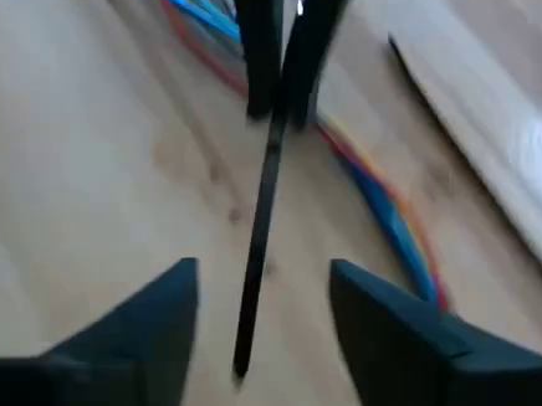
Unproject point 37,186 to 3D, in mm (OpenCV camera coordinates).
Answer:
(-94, -7, 154)

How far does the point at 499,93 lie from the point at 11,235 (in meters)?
0.251

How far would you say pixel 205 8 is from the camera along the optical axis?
0.201m

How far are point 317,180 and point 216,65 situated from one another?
73mm

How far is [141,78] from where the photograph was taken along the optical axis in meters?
0.181

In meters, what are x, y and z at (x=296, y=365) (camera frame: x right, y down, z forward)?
(0.010, 0.064, 0.159)

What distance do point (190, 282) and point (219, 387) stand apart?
0.266 ft

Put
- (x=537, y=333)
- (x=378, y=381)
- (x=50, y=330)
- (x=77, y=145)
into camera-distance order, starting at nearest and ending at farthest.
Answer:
(x=378, y=381)
(x=50, y=330)
(x=77, y=145)
(x=537, y=333)

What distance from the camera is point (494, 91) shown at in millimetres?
233

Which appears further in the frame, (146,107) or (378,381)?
(146,107)

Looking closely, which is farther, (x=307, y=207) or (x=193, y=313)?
(x=307, y=207)

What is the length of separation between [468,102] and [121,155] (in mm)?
181

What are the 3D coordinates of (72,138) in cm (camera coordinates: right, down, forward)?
(-8.4, -2.7, 16.3)

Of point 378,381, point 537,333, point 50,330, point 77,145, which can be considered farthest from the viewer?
point 537,333

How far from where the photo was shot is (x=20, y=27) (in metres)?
0.173

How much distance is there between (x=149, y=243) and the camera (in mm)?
159

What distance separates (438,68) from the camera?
0.228m

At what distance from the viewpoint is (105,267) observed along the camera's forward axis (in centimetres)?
15.1

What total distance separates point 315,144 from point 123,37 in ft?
0.340

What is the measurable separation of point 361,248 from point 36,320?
0.442 feet

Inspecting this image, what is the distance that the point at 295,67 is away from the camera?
0.384 feet

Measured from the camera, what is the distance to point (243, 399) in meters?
0.150
